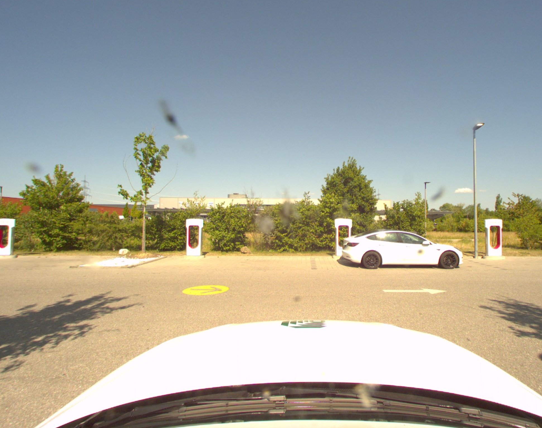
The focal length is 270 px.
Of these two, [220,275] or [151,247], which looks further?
[151,247]

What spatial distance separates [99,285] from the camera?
23.9 feet

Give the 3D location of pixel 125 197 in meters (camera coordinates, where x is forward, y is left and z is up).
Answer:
(14.07, 6.99, 0.77)

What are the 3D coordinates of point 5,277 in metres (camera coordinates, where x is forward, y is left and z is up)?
(8.96, 7.83, -1.89)

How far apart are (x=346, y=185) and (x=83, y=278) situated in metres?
14.7

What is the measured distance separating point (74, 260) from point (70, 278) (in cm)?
498

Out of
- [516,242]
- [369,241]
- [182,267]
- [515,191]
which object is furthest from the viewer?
[515,191]

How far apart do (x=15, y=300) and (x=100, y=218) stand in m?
10.7

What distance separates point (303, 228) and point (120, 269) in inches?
330

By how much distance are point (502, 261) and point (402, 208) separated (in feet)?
18.2

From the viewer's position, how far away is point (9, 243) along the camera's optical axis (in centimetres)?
1747

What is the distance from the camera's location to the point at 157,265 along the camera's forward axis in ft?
36.7

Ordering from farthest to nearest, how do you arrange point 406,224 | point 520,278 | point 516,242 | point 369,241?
point 516,242, point 406,224, point 369,241, point 520,278

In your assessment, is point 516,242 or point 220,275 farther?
point 516,242

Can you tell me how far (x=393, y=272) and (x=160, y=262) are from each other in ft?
31.0

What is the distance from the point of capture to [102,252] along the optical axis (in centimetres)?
1546

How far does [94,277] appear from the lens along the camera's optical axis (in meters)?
8.53

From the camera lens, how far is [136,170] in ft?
46.0

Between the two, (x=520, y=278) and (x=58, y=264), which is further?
(x=58, y=264)

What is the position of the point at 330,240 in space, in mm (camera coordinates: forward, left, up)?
(14909, -3402, -1456)

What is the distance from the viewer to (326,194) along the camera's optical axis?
17739 mm

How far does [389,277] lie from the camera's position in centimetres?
767

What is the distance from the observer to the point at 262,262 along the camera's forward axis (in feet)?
37.7
